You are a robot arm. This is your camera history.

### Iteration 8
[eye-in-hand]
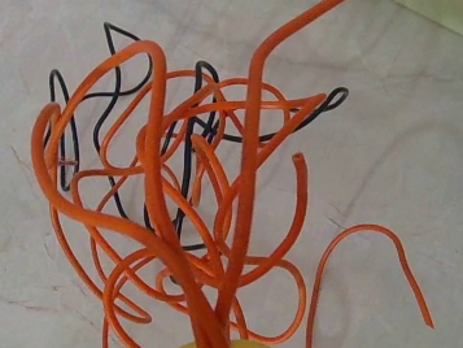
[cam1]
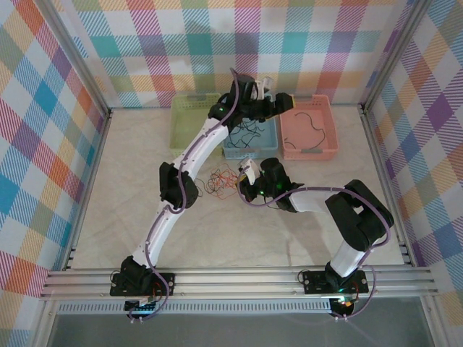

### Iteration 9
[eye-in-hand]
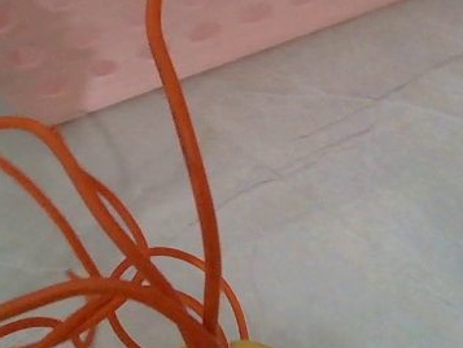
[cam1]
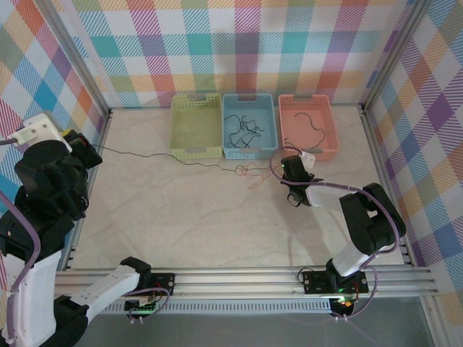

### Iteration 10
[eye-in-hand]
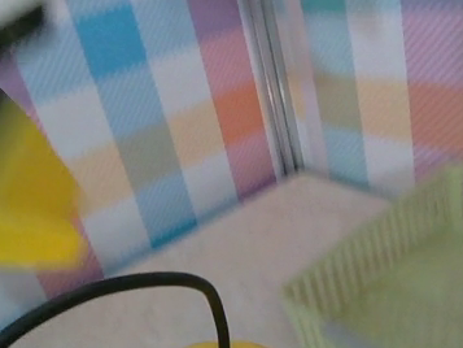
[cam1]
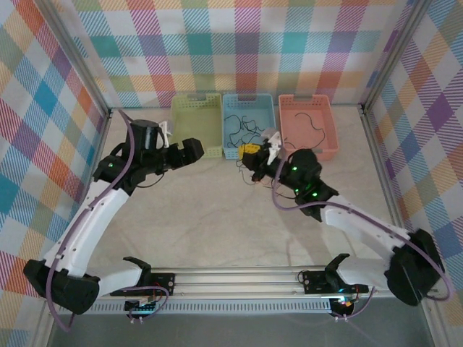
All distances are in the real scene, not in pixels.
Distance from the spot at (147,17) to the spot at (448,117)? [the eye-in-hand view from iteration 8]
0.161 m
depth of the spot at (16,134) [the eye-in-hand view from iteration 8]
0.244 m
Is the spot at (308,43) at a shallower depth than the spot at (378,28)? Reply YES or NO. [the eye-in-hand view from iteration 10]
NO
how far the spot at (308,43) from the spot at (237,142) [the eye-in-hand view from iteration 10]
0.197 m
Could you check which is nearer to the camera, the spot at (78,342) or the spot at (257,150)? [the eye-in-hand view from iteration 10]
the spot at (78,342)
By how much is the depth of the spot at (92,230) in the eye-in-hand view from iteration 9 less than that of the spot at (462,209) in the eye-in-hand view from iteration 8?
0.035 m
